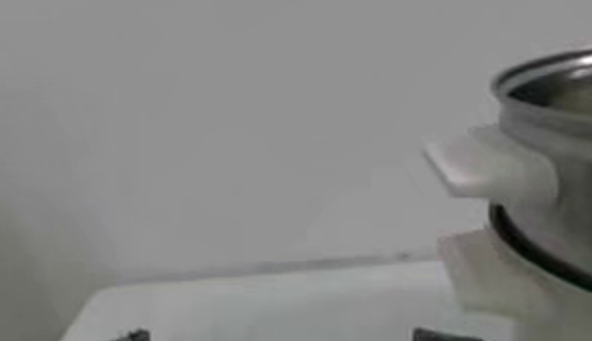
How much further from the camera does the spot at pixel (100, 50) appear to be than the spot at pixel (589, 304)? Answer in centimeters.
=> roughly 36.6 centimetres
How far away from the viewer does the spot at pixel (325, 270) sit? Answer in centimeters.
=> roughly 68.1 centimetres
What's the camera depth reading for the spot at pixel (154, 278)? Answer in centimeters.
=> roughly 70.6 centimetres
